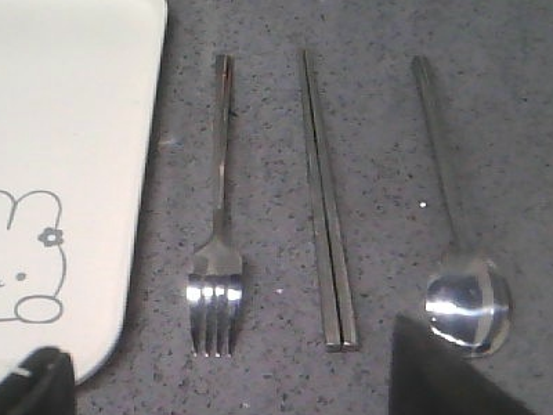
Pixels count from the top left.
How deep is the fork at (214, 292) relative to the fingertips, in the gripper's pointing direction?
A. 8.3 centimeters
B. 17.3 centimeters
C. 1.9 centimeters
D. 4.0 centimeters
B
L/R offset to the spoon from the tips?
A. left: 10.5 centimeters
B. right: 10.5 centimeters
B
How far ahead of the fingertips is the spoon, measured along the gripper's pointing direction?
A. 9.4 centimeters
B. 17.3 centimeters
B
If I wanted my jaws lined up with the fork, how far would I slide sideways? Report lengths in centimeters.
left: 0.8 centimeters
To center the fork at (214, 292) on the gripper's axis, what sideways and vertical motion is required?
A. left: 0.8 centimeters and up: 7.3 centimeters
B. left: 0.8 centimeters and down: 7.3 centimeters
B
